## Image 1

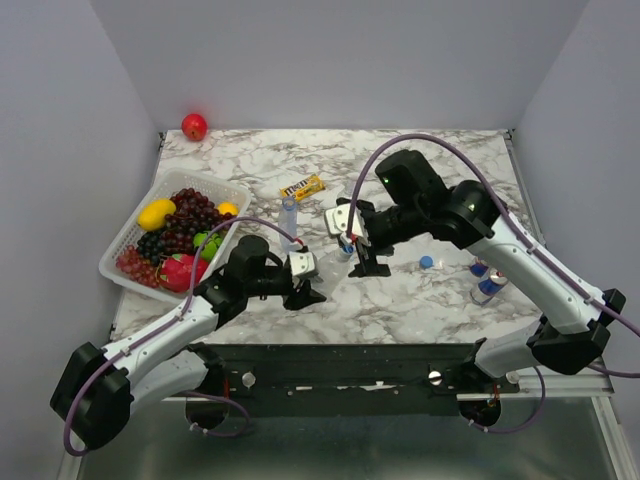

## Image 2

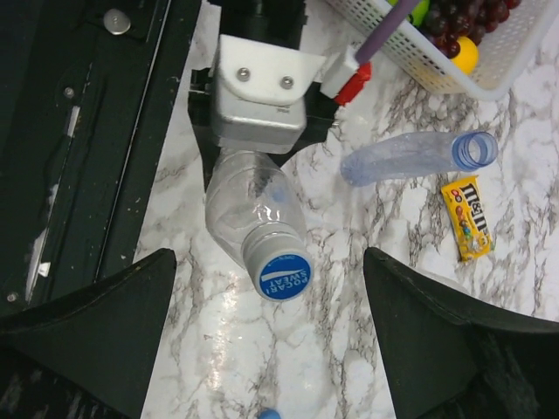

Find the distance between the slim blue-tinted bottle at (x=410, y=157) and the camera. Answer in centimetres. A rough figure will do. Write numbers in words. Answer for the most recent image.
thirty-four centimetres
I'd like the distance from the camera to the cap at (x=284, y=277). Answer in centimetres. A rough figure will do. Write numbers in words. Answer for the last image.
sixteen centimetres
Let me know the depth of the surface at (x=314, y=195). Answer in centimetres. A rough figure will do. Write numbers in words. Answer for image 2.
forty-seven centimetres
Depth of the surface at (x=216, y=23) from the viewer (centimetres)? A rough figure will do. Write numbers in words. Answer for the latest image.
forty-four centimetres
